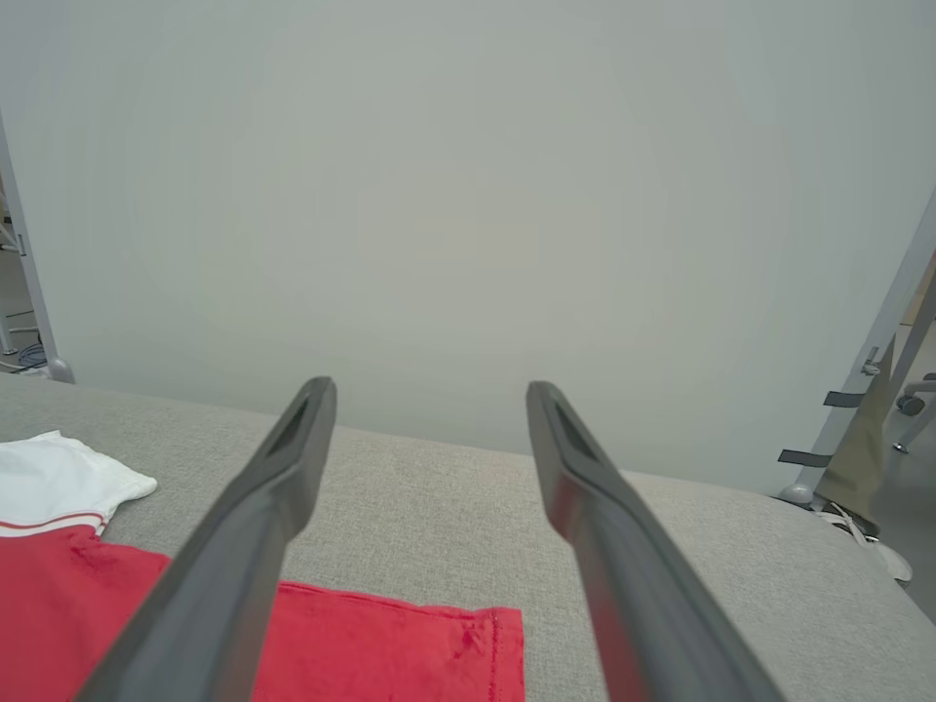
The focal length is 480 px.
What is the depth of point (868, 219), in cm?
49.9
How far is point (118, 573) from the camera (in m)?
0.290
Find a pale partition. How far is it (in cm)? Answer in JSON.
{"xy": [473, 195], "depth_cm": 57.9}
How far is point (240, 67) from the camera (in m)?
0.575
